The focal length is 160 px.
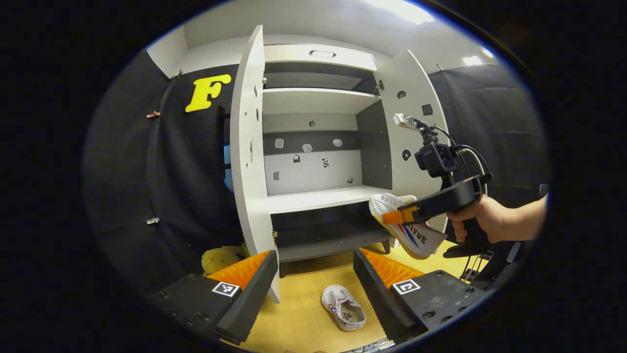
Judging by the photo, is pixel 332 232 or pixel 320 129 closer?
pixel 332 232

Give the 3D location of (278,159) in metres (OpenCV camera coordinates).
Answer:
(-0.161, -0.100, 0.726)

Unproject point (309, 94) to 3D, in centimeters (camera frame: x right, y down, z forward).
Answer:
(-1.2, -37.2, 54.0)

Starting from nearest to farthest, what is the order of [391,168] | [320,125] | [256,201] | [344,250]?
[256,201], [344,250], [391,168], [320,125]

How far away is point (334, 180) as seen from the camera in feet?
2.570

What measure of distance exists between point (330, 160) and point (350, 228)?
38.4 cm

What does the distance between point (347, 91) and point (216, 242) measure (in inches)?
44.09

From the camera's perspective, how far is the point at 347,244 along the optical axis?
1.671ft

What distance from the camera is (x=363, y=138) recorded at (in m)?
0.738

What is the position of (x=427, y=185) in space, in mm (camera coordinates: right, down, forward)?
(344, 27, 376)

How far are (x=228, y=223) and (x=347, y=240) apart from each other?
2.089ft

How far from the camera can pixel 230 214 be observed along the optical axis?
75.2 centimetres

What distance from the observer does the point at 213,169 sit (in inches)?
28.58

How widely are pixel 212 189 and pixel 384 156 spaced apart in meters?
0.875

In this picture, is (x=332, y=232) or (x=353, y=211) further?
(x=353, y=211)

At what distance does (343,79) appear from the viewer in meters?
0.664

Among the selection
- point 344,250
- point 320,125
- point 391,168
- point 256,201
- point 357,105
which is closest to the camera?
point 256,201

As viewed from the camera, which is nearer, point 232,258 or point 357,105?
point 232,258

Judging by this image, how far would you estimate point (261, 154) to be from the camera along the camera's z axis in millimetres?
419

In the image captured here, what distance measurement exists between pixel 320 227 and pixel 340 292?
0.369 meters

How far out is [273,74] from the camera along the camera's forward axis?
1.903 feet

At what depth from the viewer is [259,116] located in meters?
0.389

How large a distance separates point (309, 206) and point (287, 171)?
31.2cm
